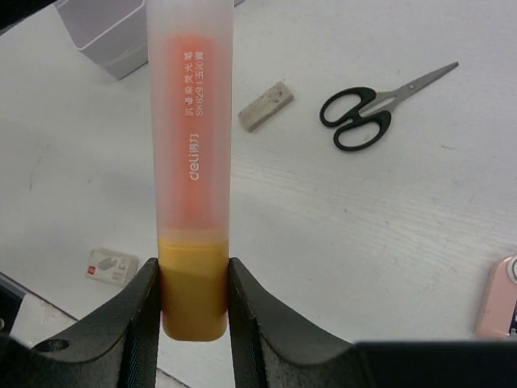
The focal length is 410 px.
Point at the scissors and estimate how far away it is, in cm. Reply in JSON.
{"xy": [362, 114], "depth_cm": 36.2}
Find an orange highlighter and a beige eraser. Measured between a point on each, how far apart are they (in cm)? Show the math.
Orange highlighter: pixel (188, 0), depth ≈ 10.3 cm
Beige eraser: pixel (277, 97), depth ≈ 39.3 cm
Difference in the image plane ≈ 9.6 cm
Depth difference = 39.3 - 10.3 = 29.0 cm
Total distance = sqrt(difference in the image plane^2 + depth difference^2) = sqrt(9.6^2 + 29.0^2) = 30.5 cm
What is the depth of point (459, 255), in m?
0.308
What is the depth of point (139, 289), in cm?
11.0
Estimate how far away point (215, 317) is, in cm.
13.6
